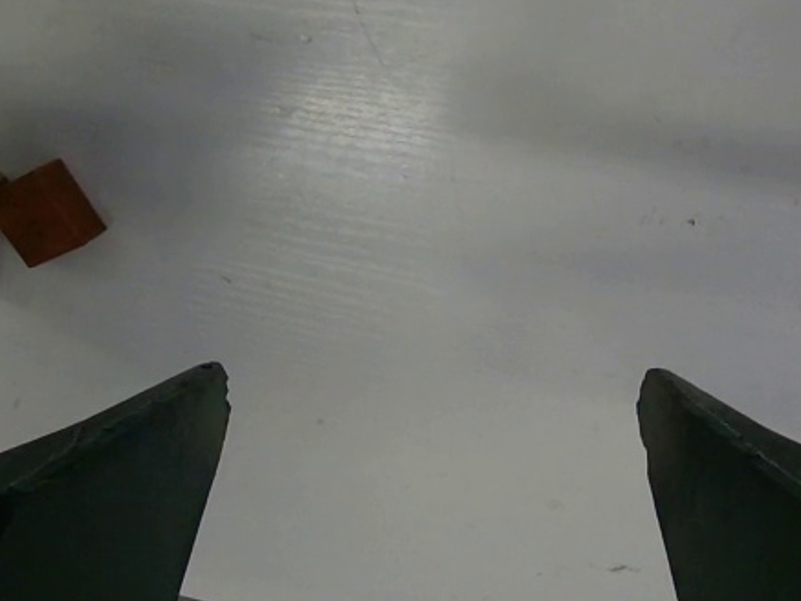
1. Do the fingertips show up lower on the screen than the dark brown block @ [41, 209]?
yes
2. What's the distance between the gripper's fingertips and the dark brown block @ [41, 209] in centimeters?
17.9 centimeters
